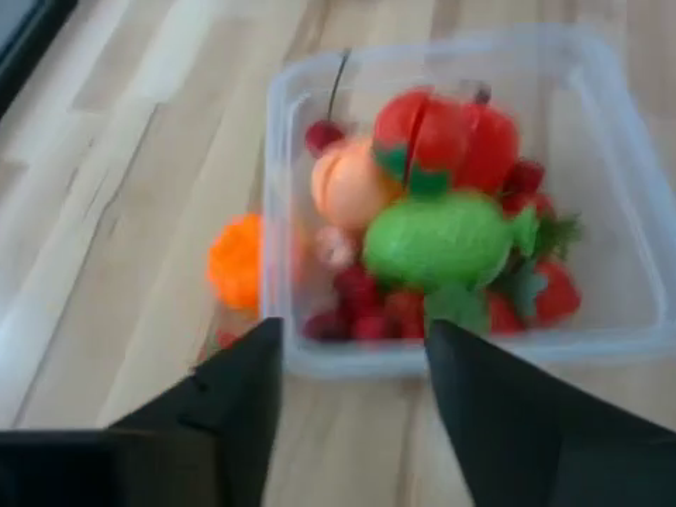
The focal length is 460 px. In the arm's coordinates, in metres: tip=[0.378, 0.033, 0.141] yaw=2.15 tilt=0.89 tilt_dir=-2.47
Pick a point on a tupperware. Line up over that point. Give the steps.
Tupperware: pixel (621, 304)
Where the gripper would land: (368, 434)
Gap right in the picture ≈ 0.135 m
Gap up in the picture ≈ 0.059 m
Picture right, in the arm's axes = (cos(yaw), sin(yaw)) = (cos(2.15), sin(2.15)) = (-0.547, 0.837)
Picture up, in the arm's axes = (-sin(yaw), cos(yaw)) = (-0.837, -0.547)
Move = gap right * picture right + gap up * picture up = 0.135 * (-0.547, 0.837) + 0.059 * (-0.837, -0.547) = (-0.123, 0.081) m
Target = tip + move = (0.378, 0.033) + (-0.123, 0.081) = (0.255, 0.114) m
Length of the move = sqrt((-0.123)^2 + 0.081^2) = 0.147 m
Already lined up (within 0.02 m)? 0.147 >= 0.02, so no
